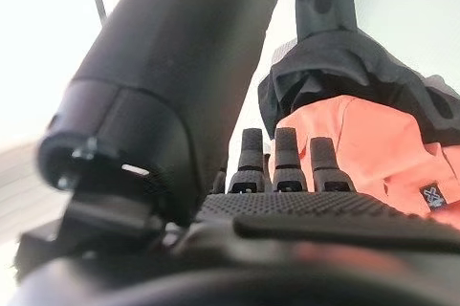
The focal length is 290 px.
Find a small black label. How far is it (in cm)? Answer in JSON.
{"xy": [434, 199], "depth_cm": 28.6}
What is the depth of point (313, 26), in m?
0.387
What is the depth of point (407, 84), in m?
0.326
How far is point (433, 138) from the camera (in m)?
0.309
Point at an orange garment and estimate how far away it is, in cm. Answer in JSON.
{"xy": [385, 159], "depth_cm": 30.0}
